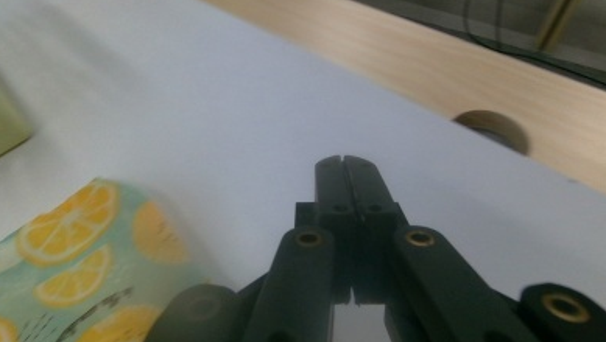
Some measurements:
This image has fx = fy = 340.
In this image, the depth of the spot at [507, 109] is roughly 22.3 cm.
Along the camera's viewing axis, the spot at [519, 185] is 16.7 cm out.
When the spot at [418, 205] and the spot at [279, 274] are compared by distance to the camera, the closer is the spot at [279, 274].
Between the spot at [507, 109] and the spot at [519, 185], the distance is 8.0 cm.
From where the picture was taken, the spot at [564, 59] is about 111.1 cm away.
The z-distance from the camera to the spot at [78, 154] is 21.3 cm.
